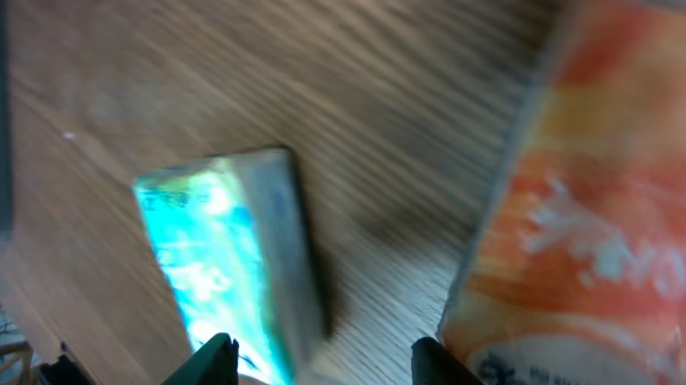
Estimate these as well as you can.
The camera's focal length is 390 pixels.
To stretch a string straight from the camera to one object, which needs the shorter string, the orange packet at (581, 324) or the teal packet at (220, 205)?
The orange packet
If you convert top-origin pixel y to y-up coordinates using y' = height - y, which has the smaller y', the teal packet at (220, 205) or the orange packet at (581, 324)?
The orange packet
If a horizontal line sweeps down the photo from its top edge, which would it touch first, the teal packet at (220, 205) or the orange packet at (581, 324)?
The teal packet
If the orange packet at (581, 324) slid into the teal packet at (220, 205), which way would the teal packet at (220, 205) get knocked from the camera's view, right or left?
Left
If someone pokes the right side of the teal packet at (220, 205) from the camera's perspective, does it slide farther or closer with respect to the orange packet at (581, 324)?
Farther
